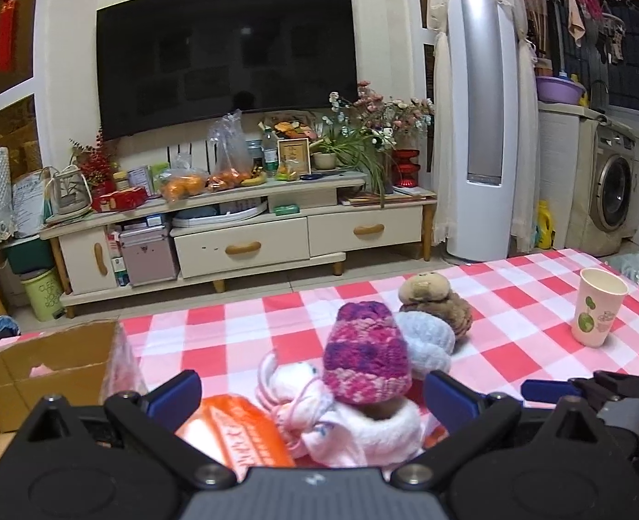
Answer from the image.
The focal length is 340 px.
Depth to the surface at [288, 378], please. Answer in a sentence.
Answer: I'd estimate 23 cm.
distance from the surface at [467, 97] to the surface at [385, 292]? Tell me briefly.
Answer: Somewhere around 120 cm.
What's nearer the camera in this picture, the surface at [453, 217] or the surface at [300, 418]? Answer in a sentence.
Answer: Pretty sure it's the surface at [300, 418].
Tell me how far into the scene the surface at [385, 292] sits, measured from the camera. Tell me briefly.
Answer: 47 cm.
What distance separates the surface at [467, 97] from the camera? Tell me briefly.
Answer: Maybe 124 cm.
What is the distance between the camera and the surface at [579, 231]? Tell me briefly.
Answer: About 146 cm from the camera.
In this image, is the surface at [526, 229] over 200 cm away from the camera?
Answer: No.
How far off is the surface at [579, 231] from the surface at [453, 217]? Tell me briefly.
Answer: Just about 81 cm.
